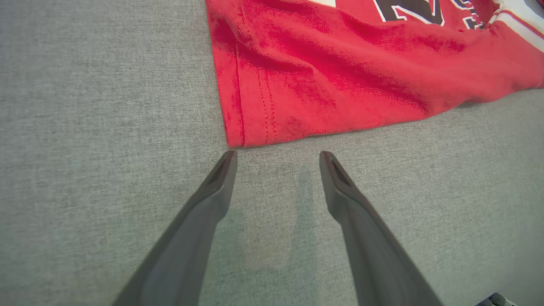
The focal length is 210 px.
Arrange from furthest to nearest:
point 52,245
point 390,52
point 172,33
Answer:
point 390,52 > point 172,33 > point 52,245

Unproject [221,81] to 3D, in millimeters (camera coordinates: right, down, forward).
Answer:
(-28, -37, 117)

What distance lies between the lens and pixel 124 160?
0.328 ft

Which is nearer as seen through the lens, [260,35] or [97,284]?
[97,284]

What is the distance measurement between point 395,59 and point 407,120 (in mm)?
43

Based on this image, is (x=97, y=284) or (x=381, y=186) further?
(x=381, y=186)

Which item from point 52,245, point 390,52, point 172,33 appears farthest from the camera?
point 390,52

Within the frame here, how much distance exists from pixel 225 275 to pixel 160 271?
0.06 m

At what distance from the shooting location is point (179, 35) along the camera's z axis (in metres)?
0.12

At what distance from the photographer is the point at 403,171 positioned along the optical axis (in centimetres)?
13.5

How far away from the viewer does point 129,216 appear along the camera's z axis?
96 mm

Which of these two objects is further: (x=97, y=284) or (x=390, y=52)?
(x=390, y=52)

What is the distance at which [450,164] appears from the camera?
146mm

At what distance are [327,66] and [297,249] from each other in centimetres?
11.2

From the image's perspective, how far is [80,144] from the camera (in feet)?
0.32

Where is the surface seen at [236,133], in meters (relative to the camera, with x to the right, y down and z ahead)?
(-0.019, -0.008, 0.113)

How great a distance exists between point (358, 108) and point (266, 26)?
0.08 metres

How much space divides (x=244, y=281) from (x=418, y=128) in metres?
0.15

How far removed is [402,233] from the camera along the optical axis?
0.13 metres

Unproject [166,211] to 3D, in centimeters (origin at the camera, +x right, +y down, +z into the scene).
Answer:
(-5.1, 3.2, 10.1)

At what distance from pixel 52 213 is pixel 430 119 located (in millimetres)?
230

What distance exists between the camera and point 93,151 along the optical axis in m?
0.10

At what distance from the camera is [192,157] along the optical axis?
0.353 ft
